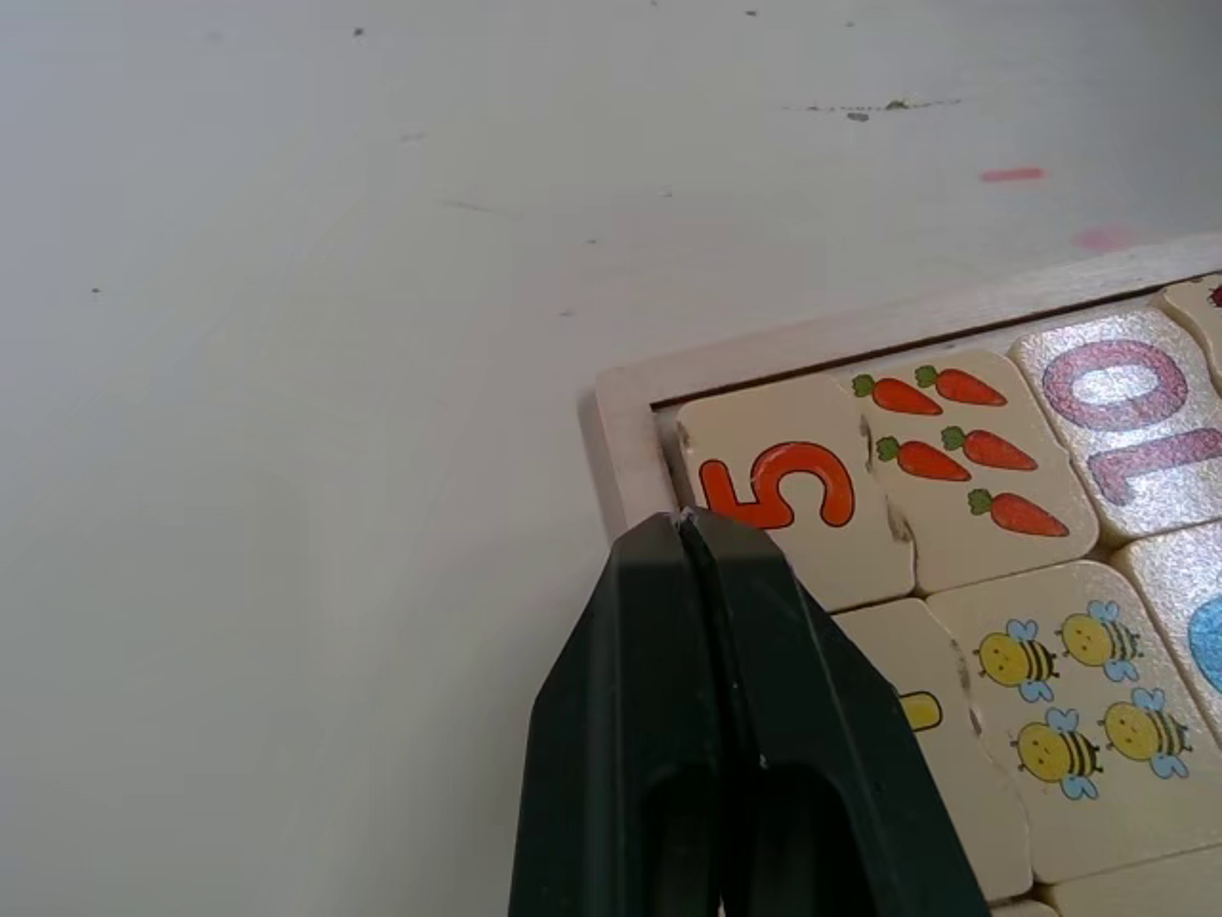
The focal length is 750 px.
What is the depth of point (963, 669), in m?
0.098
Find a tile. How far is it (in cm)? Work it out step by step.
Pixel: (1121, 386)
Opposite edges: (1092, 322), (1192, 524)
Size in pixels = sqrt((1192 - 1092)^2 + (524 - 322)^2) = 225 px
True size ≈ 3.5 cm
Depth = focal length * true size / size in pixels = 750 * 3.5 / 225 = 11.7 cm
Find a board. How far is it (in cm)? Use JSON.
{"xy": [982, 469], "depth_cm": 11.0}
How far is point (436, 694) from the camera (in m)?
0.104
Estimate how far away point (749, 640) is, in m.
0.069
